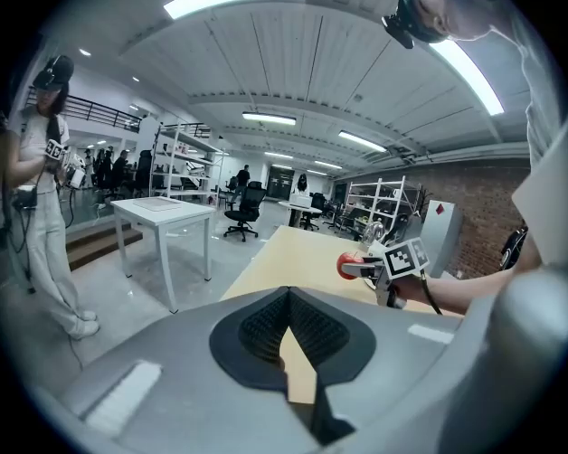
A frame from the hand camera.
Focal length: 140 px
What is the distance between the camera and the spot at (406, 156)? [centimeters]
Somewhere near 252.7 cm.
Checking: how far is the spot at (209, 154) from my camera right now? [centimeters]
The depth is 357.6 cm.
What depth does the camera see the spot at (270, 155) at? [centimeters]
That's 509.8 cm.
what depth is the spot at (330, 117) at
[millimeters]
It's roughly 2146 mm from the lens.
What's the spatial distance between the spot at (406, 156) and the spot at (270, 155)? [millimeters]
Looks like 4618 mm.
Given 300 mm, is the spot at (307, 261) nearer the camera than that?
No.
